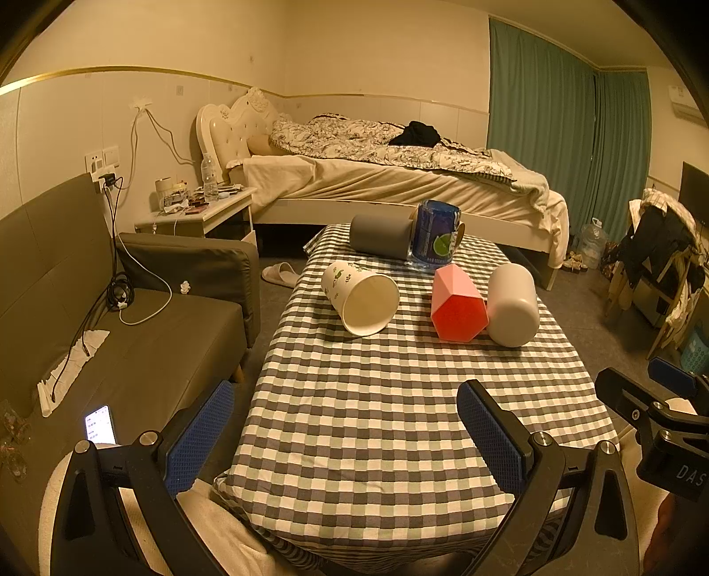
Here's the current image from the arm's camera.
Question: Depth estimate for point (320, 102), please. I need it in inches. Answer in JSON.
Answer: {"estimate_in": 86.6}

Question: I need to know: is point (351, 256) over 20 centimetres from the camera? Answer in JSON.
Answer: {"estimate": true}

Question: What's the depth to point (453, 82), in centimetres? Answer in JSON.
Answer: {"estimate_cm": 188.1}

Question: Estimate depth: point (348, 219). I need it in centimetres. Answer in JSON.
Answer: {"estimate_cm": 133.5}

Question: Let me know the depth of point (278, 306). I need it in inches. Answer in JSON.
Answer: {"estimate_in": 47.2}

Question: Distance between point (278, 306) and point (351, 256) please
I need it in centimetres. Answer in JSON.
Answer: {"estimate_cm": 81.1}

